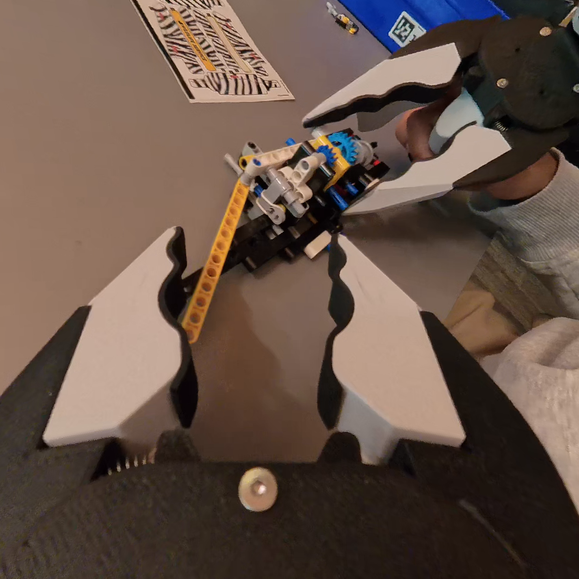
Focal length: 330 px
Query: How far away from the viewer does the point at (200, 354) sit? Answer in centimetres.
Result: 15.8 cm
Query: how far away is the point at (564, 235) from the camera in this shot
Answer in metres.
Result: 0.289 m
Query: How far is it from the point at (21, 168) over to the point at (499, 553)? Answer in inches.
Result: 8.4 in
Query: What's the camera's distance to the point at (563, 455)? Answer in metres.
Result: 0.173 m
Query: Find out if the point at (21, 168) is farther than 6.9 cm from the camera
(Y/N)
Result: Y
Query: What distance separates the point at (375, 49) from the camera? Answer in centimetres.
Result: 42.5 cm
